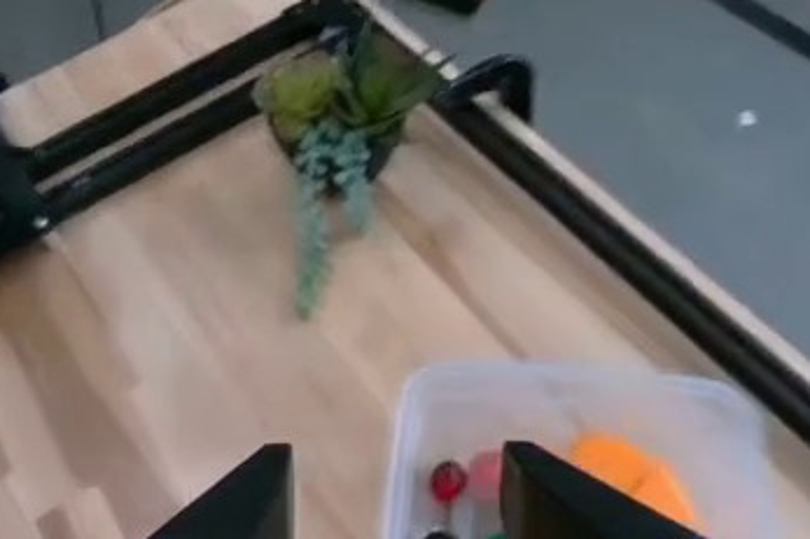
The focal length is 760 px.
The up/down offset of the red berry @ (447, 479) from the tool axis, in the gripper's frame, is 0.171m down.
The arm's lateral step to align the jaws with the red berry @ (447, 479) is 0.054m right.
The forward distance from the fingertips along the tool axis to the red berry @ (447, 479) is 0.288m.
